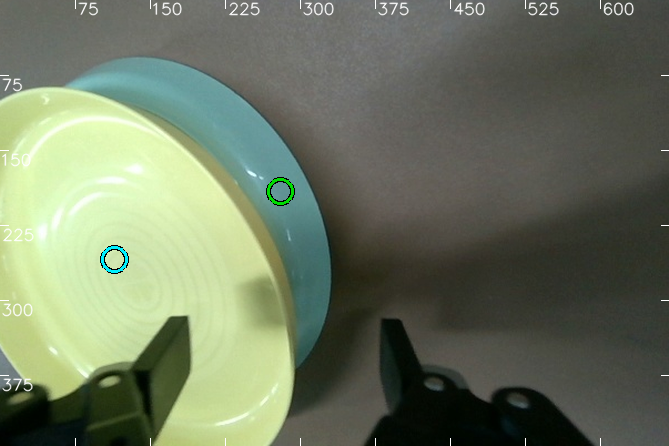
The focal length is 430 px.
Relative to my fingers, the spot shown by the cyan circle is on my left.
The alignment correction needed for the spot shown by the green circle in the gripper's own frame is 0.1 inches to the left and 2.2 inches up.
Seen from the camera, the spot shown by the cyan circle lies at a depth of 8.1 inches.
